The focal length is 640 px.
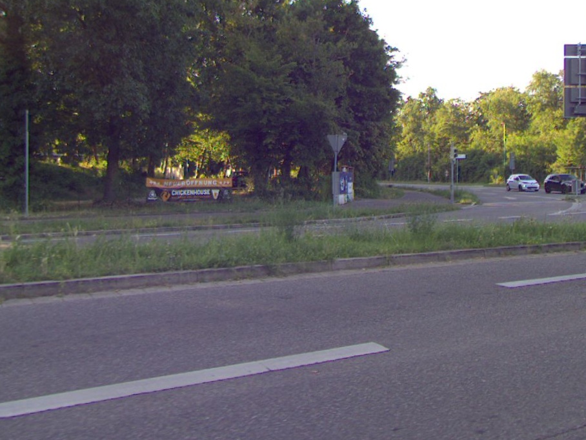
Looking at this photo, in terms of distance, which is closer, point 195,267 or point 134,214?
point 195,267

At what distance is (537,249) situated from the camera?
11009mm

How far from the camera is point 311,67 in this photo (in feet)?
102

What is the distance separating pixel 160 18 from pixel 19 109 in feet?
20.1

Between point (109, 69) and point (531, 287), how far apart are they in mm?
18667

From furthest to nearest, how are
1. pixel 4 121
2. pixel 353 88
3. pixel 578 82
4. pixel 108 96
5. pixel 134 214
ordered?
pixel 353 88, pixel 578 82, pixel 4 121, pixel 108 96, pixel 134 214

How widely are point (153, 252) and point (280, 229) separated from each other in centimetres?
182

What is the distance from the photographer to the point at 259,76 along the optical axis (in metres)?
27.3

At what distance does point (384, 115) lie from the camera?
48805mm

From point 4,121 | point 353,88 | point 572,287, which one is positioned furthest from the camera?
point 353,88

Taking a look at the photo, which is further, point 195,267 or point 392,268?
point 392,268

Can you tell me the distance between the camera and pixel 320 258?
8886 millimetres

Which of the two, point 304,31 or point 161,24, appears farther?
point 304,31

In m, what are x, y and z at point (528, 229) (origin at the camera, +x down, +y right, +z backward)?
(0.17, 4.47, -12.17)

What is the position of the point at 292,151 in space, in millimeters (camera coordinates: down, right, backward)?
(-2923, -23, -28000)

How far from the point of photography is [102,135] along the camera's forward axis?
24114 mm

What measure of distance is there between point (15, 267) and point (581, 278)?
22.6 ft

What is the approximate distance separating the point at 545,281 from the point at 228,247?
160 inches

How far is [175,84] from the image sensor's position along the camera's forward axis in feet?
83.2

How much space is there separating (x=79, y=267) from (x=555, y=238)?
8257 mm

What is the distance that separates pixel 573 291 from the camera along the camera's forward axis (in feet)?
24.3

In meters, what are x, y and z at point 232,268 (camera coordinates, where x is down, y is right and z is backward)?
(0.59, -0.79, -8.20)

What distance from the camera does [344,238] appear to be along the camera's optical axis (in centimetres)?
977
